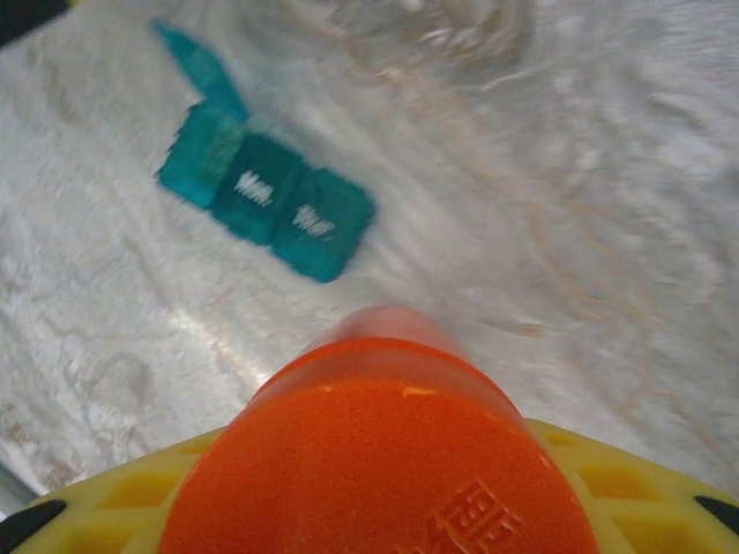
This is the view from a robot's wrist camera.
Q1. Which of the bottle at (x=381, y=463) and the spot at pixel (x=184, y=32) is at the greater distance from the camera? Tell me briefly.
A1. That's the spot at pixel (x=184, y=32).

Q2. What depth would a depth sensor at the camera report for the spot at pixel (x=144, y=210) (meters)? Round it. Tell me briefly.
A2. I'd estimate 0.21 m.

Q3. Please determine how far apart the spot at pixel (x=531, y=20) and the spot at pixel (x=636, y=62) are. [meters] Round it. Tell me briefly.
A3. I'd say 0.04 m.

